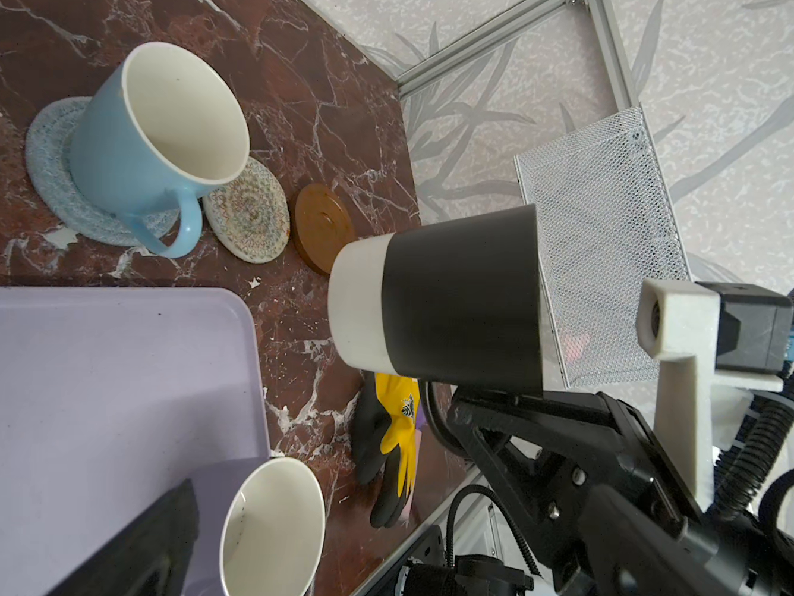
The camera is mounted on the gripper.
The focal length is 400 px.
* **farther from camera (the amber coaster at x=321, y=221 vs the tray at x=20, y=410):** The amber coaster
* **object length the blue mug at x=131, y=172:** 12 centimeters
* **farther one between the blue coaster at x=56, y=122 and the blue mug at x=131, y=172:** The blue coaster
